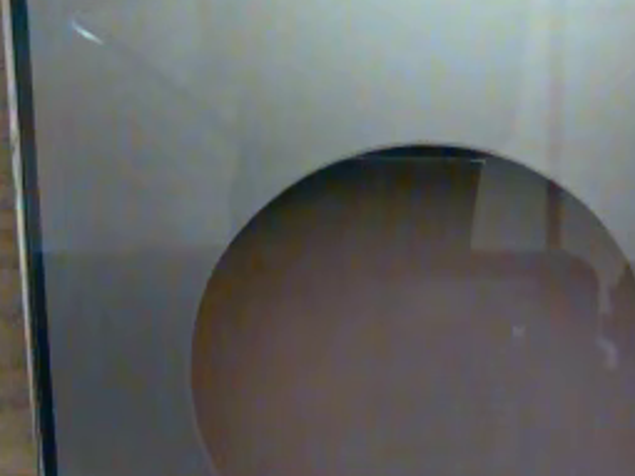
Query: distance camera point (46, 277)
A: 0.028 metres B: 0.085 metres C: 0.049 metres D: 0.016 metres
Result: B
Query: Along the viewing direction, how far away is point (554, 439)?
A: 0.140 metres B: 0.087 metres
Result: B
Query: From the camera, how far is point (178, 138)?
A: 0.051 metres B: 0.081 metres C: 0.128 metres
Result: B
Query: How far is point (337, 322) from me, looking through this camera?
A: 0.085 metres B: 0.155 metres
Result: A
Query: What depth would a depth sensor at the camera report for the phone near (454, 245)?
A: 0.361 metres B: 0.040 metres C: 0.083 metres D: 0.173 metres
Result: C
Query: How far back from the lens is point (105, 444)?
A: 0.178 metres B: 0.022 metres C: 0.089 metres D: 0.044 metres
Result: C
Query: please estimate depth for point (593, 140)
A: 0.048 metres B: 0.028 metres C: 0.081 metres D: 0.017 metres
Result: C
